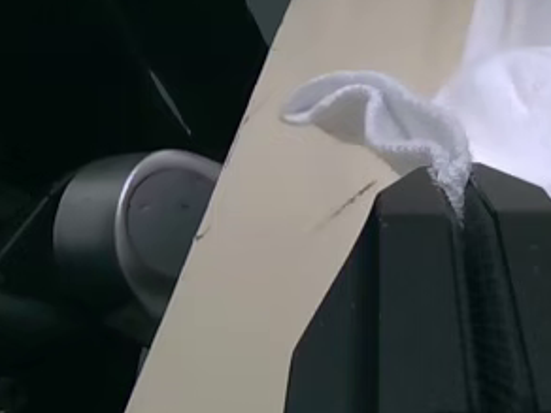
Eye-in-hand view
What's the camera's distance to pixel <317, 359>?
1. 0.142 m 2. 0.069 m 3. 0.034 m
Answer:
2
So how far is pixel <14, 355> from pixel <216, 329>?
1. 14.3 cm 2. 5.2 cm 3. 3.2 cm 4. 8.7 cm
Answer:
1
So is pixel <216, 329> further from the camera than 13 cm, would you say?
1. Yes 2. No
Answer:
1
